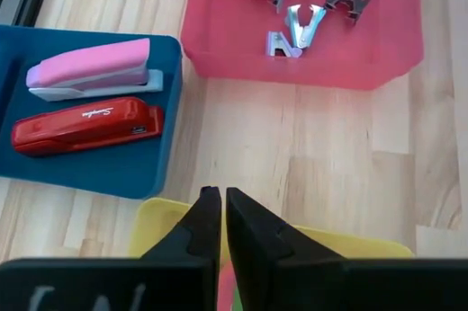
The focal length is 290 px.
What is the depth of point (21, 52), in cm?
39.9
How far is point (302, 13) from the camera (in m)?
0.394
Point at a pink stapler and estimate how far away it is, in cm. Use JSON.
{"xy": [100, 71], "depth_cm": 33.0}
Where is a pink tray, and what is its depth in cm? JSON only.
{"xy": [362, 54], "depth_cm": 37.0}
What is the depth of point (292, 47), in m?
0.375
